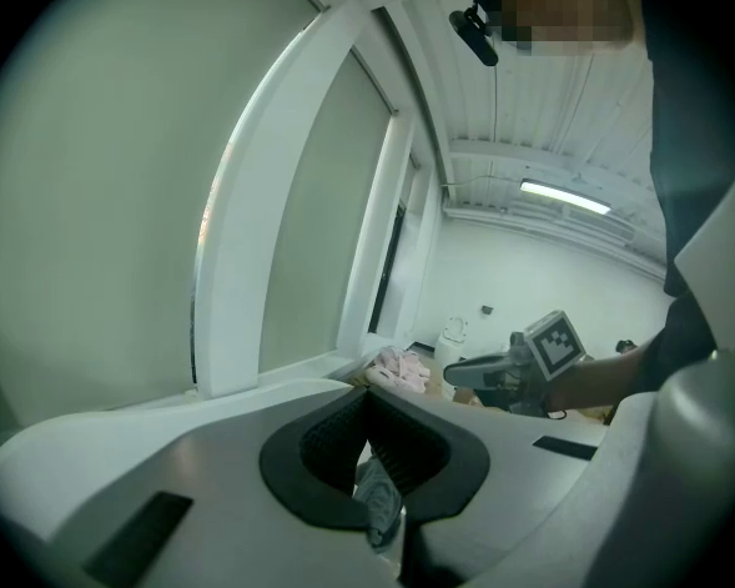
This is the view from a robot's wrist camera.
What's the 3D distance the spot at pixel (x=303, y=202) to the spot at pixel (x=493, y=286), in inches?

Estimated: 147.7 in.

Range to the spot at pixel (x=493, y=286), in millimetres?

About 3348 mm.

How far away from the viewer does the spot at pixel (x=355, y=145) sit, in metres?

Depth: 1.116 m.

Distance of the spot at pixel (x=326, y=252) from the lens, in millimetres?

Roughly 1177 mm.

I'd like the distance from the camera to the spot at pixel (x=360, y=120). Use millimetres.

Somewhere near 1072 mm.

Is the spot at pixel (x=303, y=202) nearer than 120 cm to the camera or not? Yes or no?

Yes

